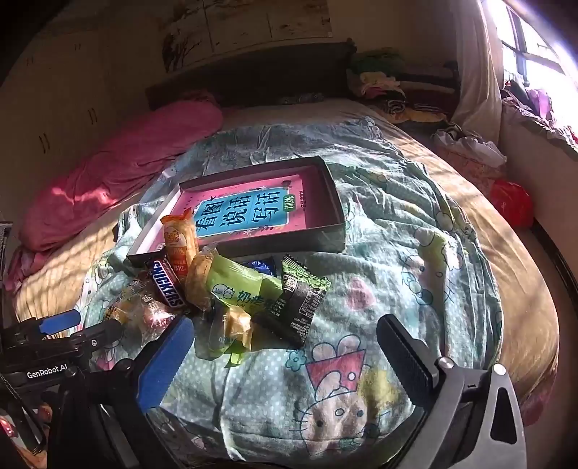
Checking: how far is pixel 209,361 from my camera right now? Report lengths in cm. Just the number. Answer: 18.4
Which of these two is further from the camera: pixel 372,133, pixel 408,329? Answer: pixel 372,133
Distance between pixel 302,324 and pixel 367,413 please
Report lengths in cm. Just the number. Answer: 9.9
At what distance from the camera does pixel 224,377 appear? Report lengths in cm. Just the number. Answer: 17.3
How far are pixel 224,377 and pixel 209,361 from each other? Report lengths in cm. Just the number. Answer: 2.3
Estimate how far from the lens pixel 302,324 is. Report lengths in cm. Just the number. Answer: 18.4
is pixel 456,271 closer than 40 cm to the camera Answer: Yes
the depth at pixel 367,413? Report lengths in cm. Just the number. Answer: 13.8
